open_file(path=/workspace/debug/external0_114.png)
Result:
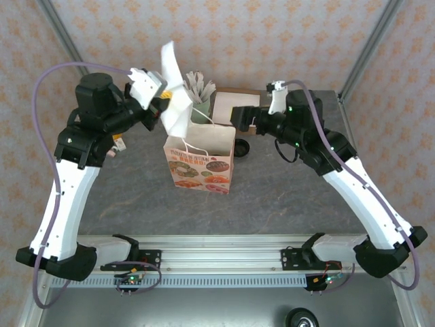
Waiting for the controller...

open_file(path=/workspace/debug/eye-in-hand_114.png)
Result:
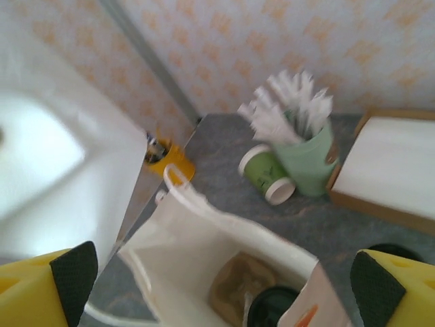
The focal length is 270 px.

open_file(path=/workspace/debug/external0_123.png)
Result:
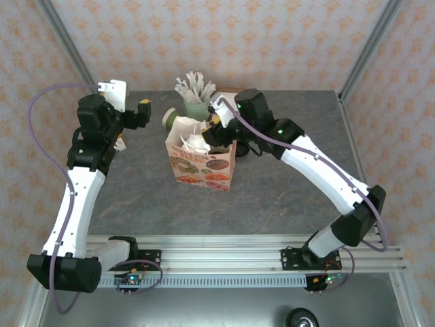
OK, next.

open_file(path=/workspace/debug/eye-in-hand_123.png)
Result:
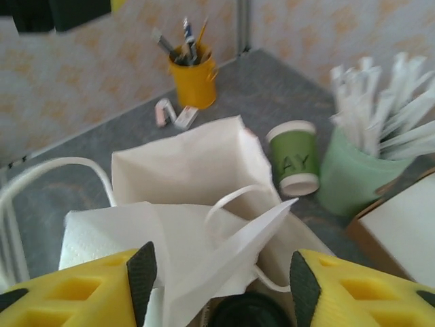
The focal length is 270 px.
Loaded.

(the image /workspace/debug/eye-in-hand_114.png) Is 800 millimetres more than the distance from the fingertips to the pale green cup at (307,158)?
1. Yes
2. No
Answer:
1. Yes
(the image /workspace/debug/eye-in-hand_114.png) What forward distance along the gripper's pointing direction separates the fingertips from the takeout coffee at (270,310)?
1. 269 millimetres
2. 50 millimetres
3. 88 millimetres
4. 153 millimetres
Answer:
4. 153 millimetres
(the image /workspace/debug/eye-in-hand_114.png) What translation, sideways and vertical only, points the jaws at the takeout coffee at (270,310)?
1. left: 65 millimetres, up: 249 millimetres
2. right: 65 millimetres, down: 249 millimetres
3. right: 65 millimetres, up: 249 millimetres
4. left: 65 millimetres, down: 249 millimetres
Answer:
2. right: 65 millimetres, down: 249 millimetres
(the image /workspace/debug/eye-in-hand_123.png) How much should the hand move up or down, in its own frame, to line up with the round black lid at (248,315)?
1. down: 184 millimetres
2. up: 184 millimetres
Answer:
1. down: 184 millimetres
